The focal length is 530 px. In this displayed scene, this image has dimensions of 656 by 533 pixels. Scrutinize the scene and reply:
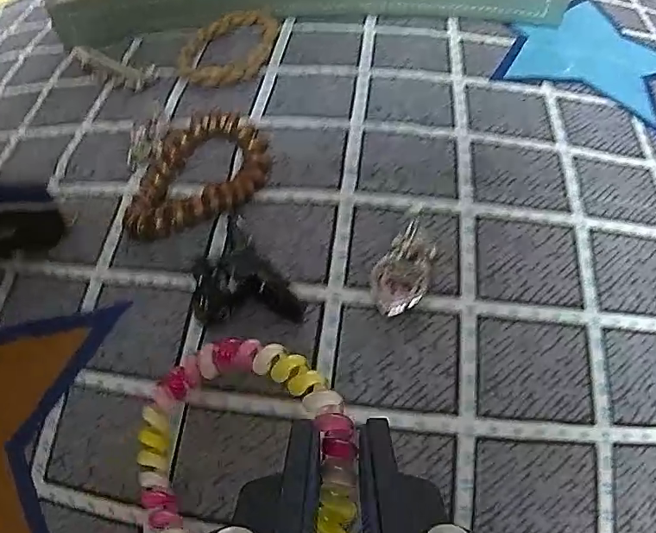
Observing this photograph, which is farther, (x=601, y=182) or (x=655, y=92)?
(x=655, y=92)

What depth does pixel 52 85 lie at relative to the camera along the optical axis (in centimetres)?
25.3

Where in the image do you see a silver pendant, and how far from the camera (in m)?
(406, 268), 0.169 m

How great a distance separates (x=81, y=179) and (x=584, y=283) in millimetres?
201

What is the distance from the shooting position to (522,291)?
16.5cm

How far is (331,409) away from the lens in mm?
129

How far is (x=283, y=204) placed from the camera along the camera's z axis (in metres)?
0.191

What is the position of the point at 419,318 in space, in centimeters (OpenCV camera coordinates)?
(2.8, 1.6, 16.2)

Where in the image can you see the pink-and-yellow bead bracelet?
(229, 432)

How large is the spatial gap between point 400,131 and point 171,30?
0.152 metres

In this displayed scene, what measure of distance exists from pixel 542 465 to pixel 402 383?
0.048 m

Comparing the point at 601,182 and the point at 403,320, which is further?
the point at 601,182

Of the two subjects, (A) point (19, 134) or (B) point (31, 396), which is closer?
(B) point (31, 396)

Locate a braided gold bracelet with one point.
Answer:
(229,47)

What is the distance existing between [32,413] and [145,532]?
58mm

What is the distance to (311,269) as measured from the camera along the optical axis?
174 mm

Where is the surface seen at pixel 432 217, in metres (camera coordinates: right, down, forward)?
(0.036, -0.017, 0.183)

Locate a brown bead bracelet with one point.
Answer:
(198,186)

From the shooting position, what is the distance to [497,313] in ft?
0.528

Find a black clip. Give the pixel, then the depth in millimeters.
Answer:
[237, 281], 156 millimeters

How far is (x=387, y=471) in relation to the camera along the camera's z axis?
9.5cm

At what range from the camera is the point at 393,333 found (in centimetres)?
16.0

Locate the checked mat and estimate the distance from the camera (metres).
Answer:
(565, 250), 0.172 metres
